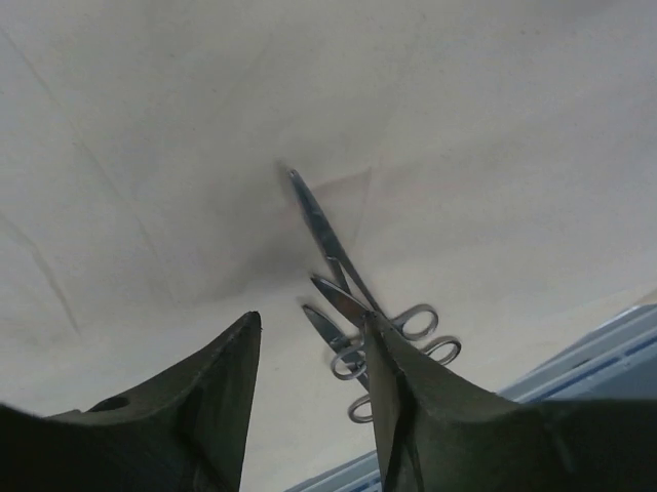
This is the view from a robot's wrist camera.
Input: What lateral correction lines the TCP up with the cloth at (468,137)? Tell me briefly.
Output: For the cloth at (468,137): 63 mm to the right.
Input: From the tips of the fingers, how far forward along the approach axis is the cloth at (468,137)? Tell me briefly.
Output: 61 mm ahead.
